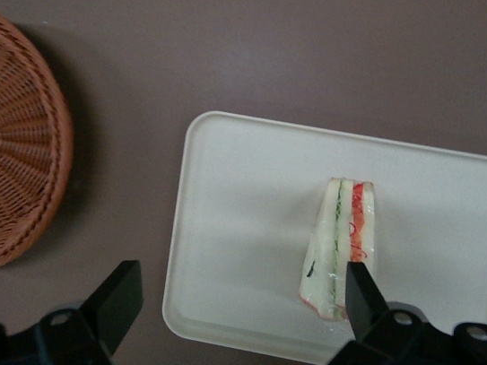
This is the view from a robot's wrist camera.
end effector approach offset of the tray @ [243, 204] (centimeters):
22.5
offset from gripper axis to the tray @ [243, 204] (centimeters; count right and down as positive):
[-1.9, 4.2]
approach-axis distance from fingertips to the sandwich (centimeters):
16.4
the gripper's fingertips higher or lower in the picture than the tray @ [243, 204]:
lower
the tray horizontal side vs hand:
left
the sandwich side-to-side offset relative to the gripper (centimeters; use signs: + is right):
8.1
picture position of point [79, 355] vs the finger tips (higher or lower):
lower
